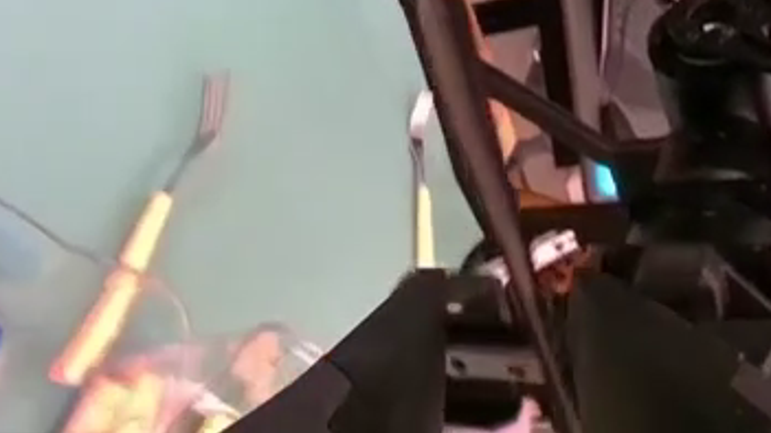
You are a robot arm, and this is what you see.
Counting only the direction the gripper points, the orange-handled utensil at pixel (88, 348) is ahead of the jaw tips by 214 millimeters.
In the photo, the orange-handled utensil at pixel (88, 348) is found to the left of the gripper.
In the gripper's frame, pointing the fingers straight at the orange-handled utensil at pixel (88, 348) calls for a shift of 191 millimeters to the left and 154 millimeters down.
